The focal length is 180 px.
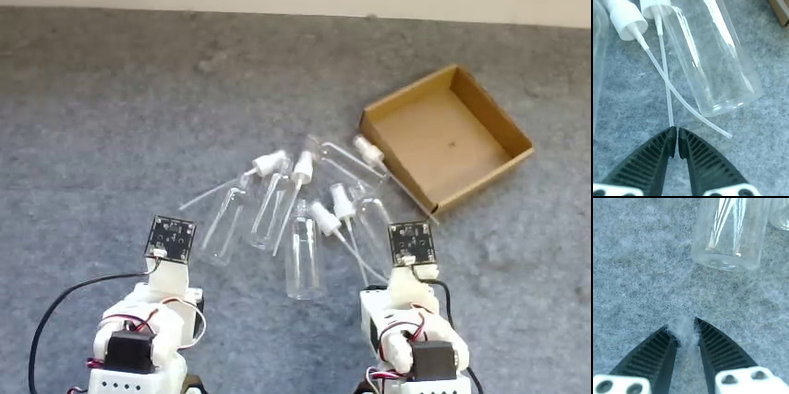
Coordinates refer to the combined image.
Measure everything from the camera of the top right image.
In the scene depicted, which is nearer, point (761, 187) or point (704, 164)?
point (704, 164)

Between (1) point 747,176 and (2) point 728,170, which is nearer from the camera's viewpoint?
(2) point 728,170

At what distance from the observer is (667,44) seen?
5.74 inches

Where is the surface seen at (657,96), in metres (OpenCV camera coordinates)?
(-0.026, -0.001, 0.140)

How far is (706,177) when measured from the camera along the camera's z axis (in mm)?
84

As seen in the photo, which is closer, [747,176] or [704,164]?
[704,164]

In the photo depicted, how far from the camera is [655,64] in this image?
141mm

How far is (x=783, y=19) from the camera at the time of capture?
142 mm

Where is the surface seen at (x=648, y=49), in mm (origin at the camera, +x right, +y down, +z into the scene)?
(-33, -37, 141)

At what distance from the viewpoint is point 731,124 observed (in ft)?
0.450

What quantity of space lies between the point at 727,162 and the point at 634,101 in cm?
8.2

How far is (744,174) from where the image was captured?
132 mm

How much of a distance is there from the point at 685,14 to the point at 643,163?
11.8 cm

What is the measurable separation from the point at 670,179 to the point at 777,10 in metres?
0.151

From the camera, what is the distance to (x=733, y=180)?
82 millimetres

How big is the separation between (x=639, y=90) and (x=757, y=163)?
0.335 feet

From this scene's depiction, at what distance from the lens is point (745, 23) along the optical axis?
0.487 feet
